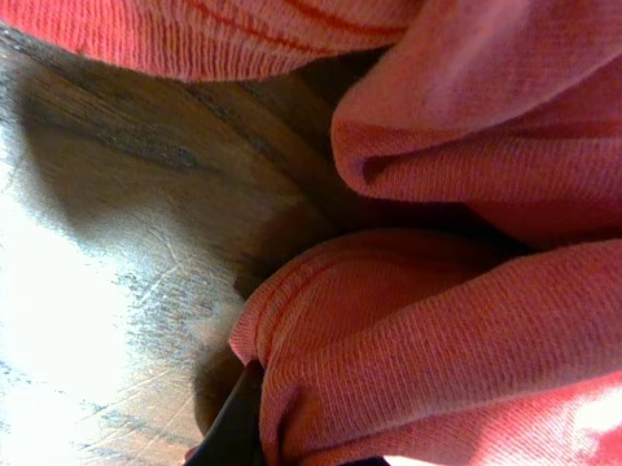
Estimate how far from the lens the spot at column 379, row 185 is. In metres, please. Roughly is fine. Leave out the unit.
0.08
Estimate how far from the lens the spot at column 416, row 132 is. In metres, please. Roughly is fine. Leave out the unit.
0.06
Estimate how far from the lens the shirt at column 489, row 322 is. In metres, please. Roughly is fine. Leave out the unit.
0.06
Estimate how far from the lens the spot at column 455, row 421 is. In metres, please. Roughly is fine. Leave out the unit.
0.07
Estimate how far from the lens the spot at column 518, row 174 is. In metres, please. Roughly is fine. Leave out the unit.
0.07
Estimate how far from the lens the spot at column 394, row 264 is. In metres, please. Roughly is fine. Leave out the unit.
0.09
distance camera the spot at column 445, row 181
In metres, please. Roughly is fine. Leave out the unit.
0.07
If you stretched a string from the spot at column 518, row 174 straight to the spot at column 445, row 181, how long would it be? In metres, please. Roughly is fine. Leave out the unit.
0.01
